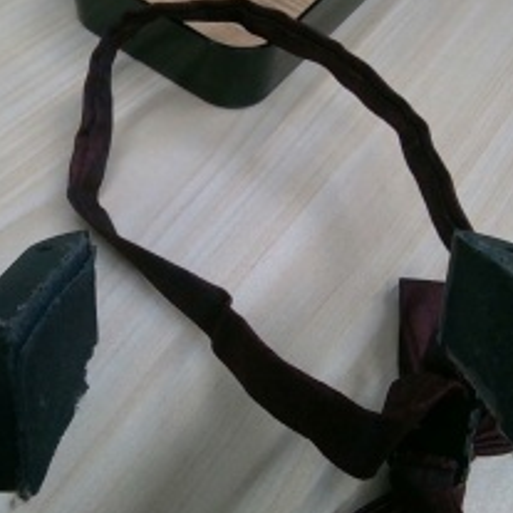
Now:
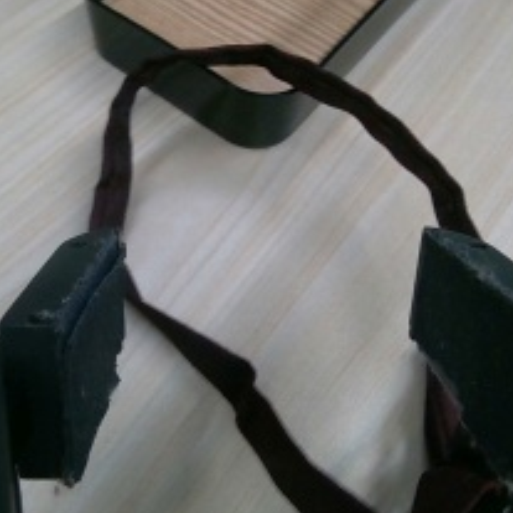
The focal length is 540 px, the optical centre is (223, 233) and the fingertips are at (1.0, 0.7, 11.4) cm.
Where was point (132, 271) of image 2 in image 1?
[112, 218]
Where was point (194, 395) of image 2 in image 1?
[172, 330]
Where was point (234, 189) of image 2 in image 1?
[211, 145]
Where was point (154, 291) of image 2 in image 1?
[134, 234]
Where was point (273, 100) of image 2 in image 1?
[251, 61]
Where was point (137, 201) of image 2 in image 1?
[117, 155]
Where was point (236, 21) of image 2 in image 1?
out of view
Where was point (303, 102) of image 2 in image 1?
[280, 64]
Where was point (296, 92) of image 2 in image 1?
[272, 47]
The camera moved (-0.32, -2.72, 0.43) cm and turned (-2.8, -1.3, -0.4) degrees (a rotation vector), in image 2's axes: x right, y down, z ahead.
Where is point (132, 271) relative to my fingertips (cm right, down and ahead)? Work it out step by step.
Same point in image 1: (112, 218)
Lens distortion: small
Without the rotation = (112, 218) rotated by (2.8, 1.3, 0.4) degrees = (125, 191)
Parallax in y = 191 − 271 = -80 px
Pixels from centre = 191 − 233 = -42 px
Depth = (focal length × move down − pixels from centre × move ahead) / parallax = (540 × (-2.72) − (-42) × 0.43) / (-80) = (-1468.8 − (-18.06)) / (-80) = -1450.74 / (-80) = 18.1 cm
Right of the camera = (x − centre x) × depth / focal length = (132 − 223) × 18.1 / 540 = -3.1 cm
Down from the camera = (y − centre y) × depth / focal length = (271 − 233) × 18.1 / 540 = 1.3 cm
From the fingertips = (right, down, depth) − fingertips = (-3.1, 1.3, 18.1) − (1.0, 0.7, 11.4) = (-4.1, 0.6, 6.7) cm
Is that point where the fingertips would close? no
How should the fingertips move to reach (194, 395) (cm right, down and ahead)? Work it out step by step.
Same point in image 1: (172, 330)
Lens distortion: small
Without the rotation = (172, 330) rotated by (2.8, 1.3, 0.4) degrees = (184, 303)
Parallax in y = 303 − 395 = -92 px
Pixels from centre = 303 − 233 = 70 px
Depth = (focal length × move down − pixels from centre × move ahead) / parallax = (540 × (-2.72) − 70 × 0.43) / (-92) = (-1468.8 − 30.1) / (-92) = -1498.9 / (-92) = 16.3 cm
Right of the camera = (x − centre x) × depth / focal length = (194 − 223) × 16.3 / 540 = -0.9 cm
Down from the camera = (y − centre y) × depth / focal length = (395 − 233) × 16.3 / 540 = 4.9 cm
From the fingertips = (right, down, depth) − fingertips = (-0.9, 4.9, 16.3) − (1.0, 0.7, 11.4) = (-1.9, 4.2, 4.9) cm
Is that point where the fingertips would close? no
